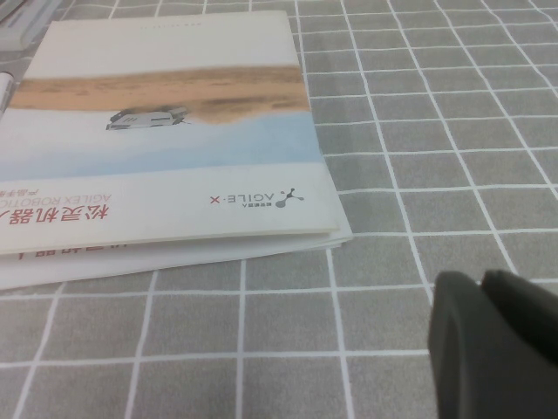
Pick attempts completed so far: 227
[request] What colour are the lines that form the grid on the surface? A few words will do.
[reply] White or pale grey
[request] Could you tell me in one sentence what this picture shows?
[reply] Printed booklets with Chinese text and a vehicle on the top cover lie on a grey surface marked with a pale grid, with a dark blurry shape at the lower right.
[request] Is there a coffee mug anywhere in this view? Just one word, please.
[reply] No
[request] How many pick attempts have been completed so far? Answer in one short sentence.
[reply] So far, 227 pick attempts have been completed.
[request] Farther one, the book @ <156, 123> or the point at <370, 255>?
[reply] the book @ <156, 123>
[request] Range to the point at <349, 121>? No need to be exact. Write numbers in words.
[reply] forty centimetres
